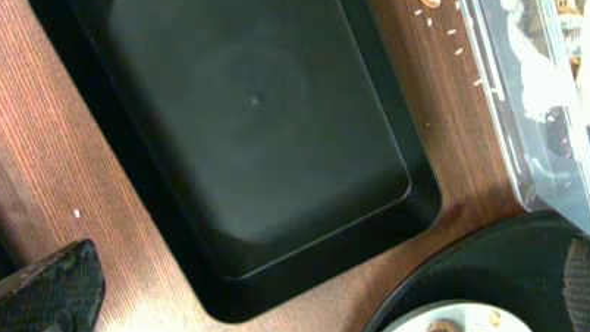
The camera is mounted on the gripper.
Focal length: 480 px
From the end effector fingertips to the shallow black tray @ (200, 6) it is 10.6 inches.
